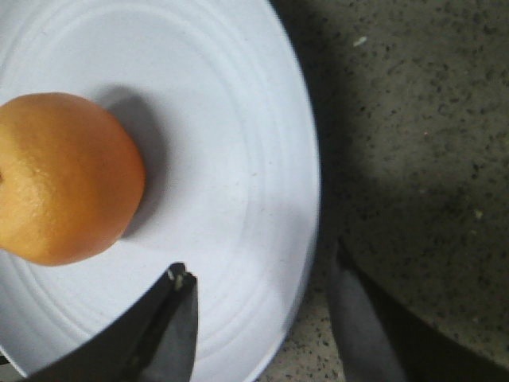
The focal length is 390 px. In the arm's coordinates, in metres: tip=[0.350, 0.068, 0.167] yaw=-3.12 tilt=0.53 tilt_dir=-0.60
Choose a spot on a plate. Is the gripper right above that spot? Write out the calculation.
Plate: pixel (200, 77)
Spot straight below the gripper: (292, 266)
Offset right in the image ≈ -0.048 m
Offset up in the image ≈ 0.074 m
Image right, in the arm's axes = (cos(yaw), sin(yaw)) = (cos(-3.12), sin(-3.12)) = (-1.000, -0.022)
Image up, in the arm's axes = (-sin(yaw), cos(yaw)) = (0.022, -1.000)
Move = offset right × image right + offset up × image up = -0.048 × (-1.000, -0.022) + 0.074 × (0.022, -1.000) = (0.050, -0.073) m
Target = tip + move = (0.350, 0.068) + (0.050, -0.073) = (0.400, -0.005) m
Distance to move = √(0.050² + (-0.073)²) = 0.088 m
Lined up (within 0.02 m)? 0.088 ≥ 0.02, so no
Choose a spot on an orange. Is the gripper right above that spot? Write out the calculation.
Orange: pixel (73, 171)
Spot straight below the gripper: (292, 266)
Offset right in the image ≈ -0.076 m
Offset up in the image ≈ 0.035 m
Image right, in the arm's axes = (cos(yaw), sin(yaw)) = (cos(-3.12), sin(-3.12)) = (-1.000, -0.022)
Image up, in the arm's axes = (-sin(yaw), cos(yaw)) = (0.022, -1.000)
Move = offset right × image right + offset up × image up = -0.076 × (-1.000, -0.022) + 0.035 × (0.022, -1.000) = (0.077, -0.033) m
Target = tip + move = (0.350, 0.068) + (0.077, -0.033) = (0.427, 0.035) m
Distance to move = √(0.077² + (-0.033)²) = 0.084 m
Lined up (within 0.02 m)? 0.084 ≥ 0.02, so no
